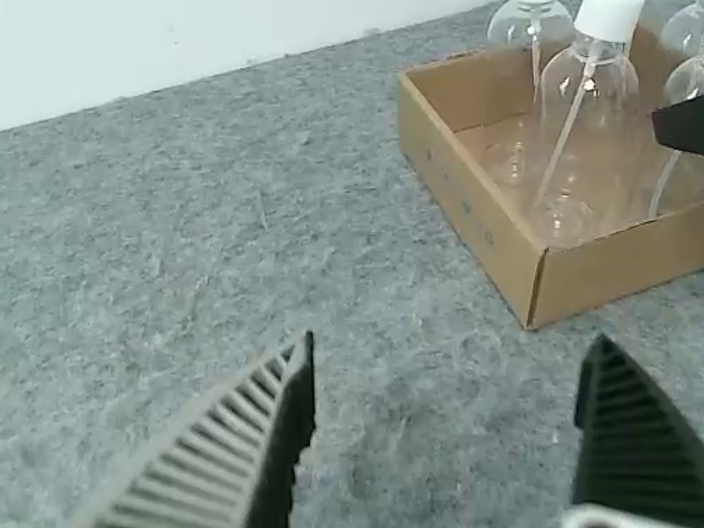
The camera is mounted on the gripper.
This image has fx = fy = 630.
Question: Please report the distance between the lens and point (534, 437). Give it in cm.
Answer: 22.7 centimeters

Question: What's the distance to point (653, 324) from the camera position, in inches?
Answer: 10.0 inches

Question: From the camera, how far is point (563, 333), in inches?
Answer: 9.9 inches

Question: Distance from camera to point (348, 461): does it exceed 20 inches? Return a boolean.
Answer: false

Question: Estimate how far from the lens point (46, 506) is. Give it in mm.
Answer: 232 millimeters

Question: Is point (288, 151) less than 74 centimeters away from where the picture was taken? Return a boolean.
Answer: true

